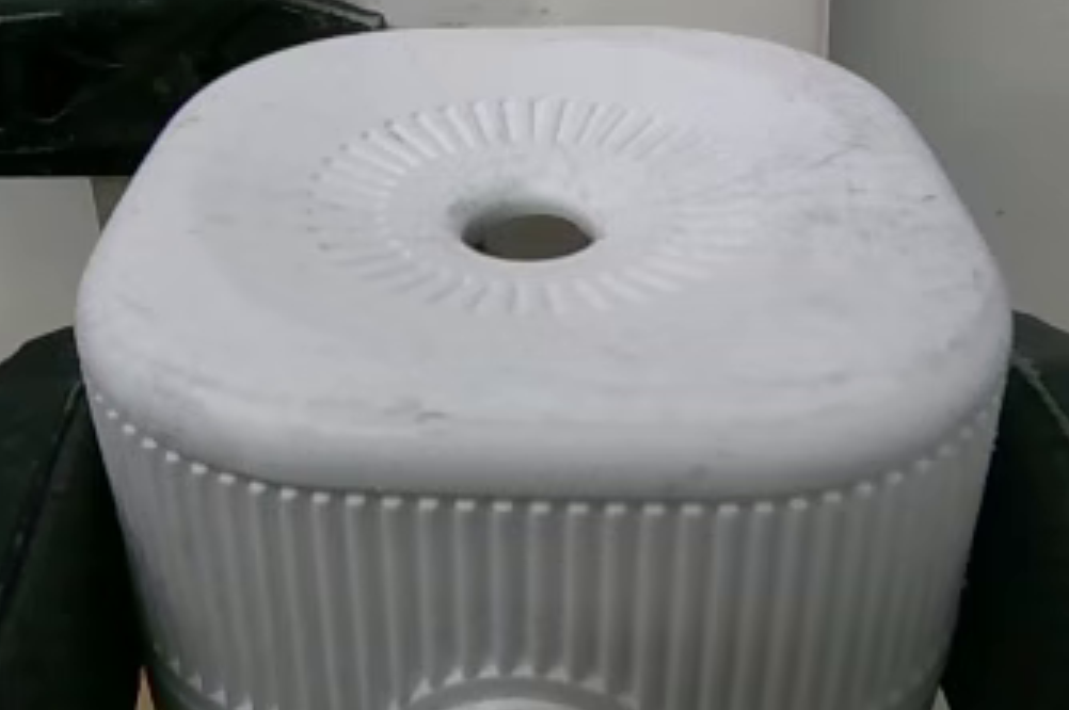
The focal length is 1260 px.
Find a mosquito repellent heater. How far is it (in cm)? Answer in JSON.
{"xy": [536, 394], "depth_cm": 6.4}
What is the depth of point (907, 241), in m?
0.075
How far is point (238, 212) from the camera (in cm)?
8.1
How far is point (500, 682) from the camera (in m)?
0.066
